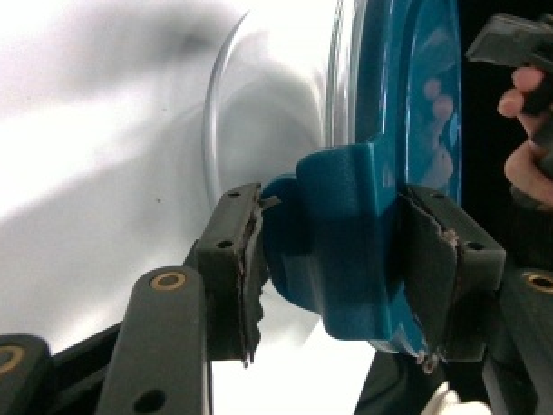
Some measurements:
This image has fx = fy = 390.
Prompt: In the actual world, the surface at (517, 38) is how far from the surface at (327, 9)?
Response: Approximately 13.2 centimetres

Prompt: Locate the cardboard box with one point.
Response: I can't answer that: there isn't a cardboard box in the photo.

